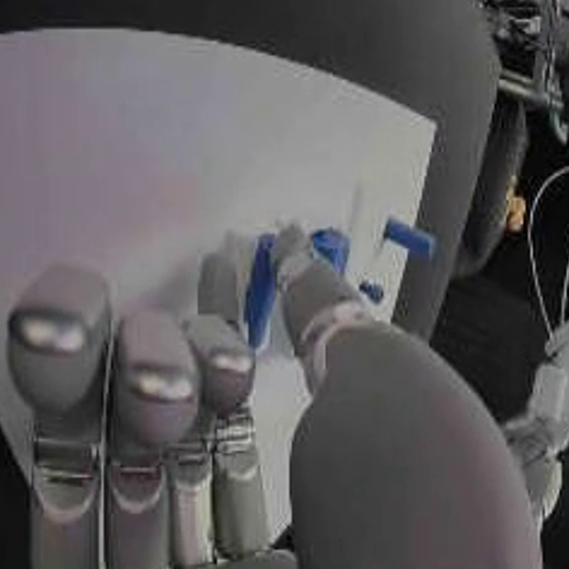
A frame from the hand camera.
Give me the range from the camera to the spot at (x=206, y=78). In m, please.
approx. 0.119 meters
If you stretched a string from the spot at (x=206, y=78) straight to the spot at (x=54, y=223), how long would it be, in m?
approx. 0.071 meters
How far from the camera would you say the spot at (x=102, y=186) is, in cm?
approx. 10.0 centimeters
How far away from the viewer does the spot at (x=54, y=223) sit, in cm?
approx. 8.9 centimeters
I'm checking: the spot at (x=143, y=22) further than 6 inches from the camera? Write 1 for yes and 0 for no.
0
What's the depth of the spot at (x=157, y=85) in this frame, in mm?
approx. 105 millimeters
